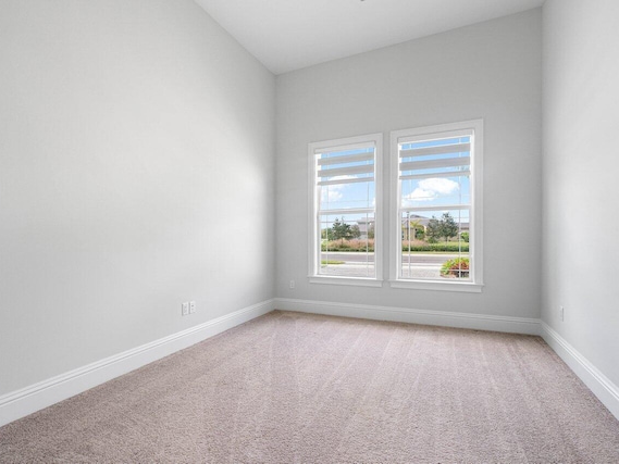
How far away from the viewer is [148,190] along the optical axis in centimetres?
268

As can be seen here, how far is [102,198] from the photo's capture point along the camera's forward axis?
7.65 ft

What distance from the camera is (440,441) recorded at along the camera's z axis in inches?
63.2

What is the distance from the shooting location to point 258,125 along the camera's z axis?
416cm

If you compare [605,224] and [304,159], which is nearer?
[605,224]

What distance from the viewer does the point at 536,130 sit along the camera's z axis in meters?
3.22

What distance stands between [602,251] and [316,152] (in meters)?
3.13

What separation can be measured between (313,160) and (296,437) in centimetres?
335

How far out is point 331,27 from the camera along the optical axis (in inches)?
140

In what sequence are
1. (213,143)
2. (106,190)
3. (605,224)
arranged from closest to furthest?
1. (605,224)
2. (106,190)
3. (213,143)

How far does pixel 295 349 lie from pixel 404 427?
1.38 metres

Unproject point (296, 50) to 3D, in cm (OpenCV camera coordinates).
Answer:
(-16, -227, 398)

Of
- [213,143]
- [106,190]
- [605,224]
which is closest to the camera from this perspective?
[605,224]

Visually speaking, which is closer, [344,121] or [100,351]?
[100,351]

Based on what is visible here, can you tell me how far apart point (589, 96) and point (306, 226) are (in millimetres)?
3055

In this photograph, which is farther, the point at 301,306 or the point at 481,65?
the point at 301,306

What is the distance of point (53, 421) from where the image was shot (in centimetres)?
184

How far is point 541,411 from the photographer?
1871 millimetres

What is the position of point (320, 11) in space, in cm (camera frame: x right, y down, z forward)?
(11, -228, 329)

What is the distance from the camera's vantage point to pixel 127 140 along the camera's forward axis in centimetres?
252

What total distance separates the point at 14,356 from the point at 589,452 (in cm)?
308

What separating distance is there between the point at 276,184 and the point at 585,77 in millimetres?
3343

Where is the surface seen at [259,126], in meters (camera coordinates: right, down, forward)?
(-0.65, -1.38, 4.18)
